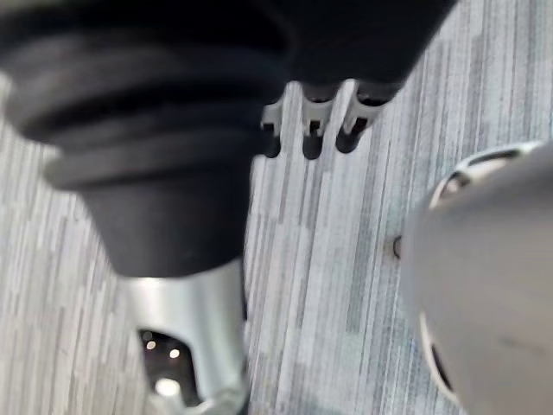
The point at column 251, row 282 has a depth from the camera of 63 cm.
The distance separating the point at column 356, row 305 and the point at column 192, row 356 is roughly 51 cm.
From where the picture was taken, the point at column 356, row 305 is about 53 cm away.
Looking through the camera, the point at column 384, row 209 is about 53 cm away.
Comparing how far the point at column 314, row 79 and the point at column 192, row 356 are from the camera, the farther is the point at column 192, row 356.
